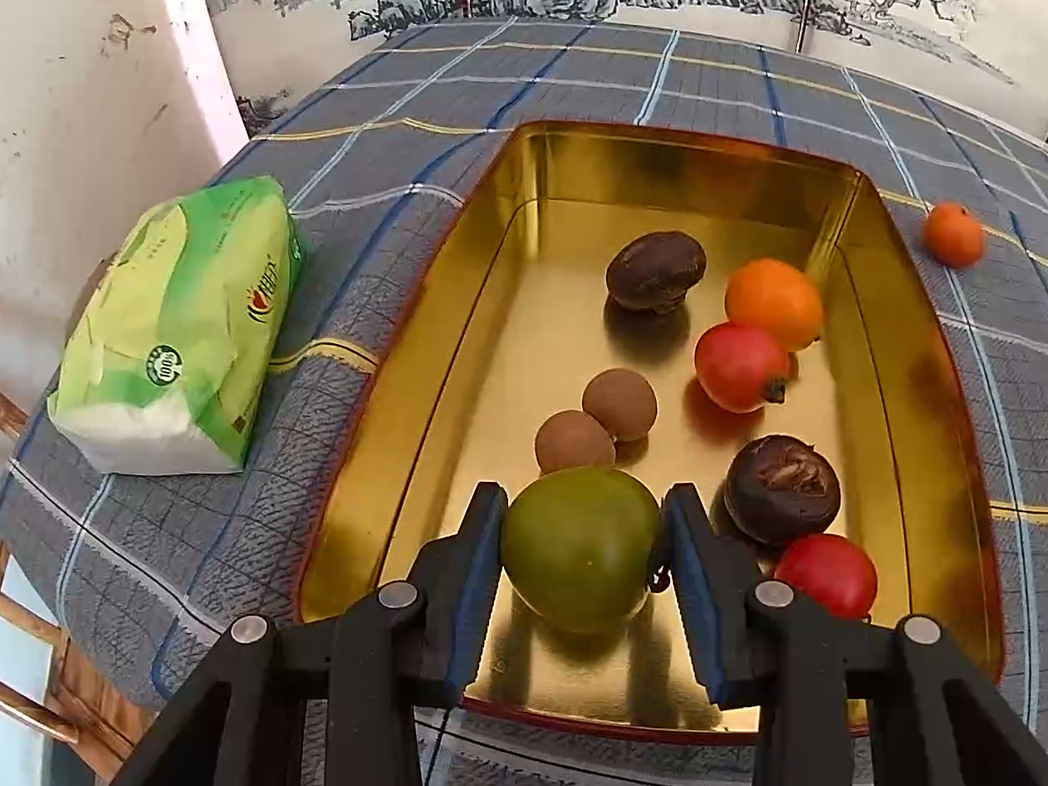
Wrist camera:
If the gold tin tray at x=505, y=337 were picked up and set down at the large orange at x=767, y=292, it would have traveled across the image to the right.
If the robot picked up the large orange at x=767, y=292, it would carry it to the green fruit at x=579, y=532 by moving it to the left in the frame.
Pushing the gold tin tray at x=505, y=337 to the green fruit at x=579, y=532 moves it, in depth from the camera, closer
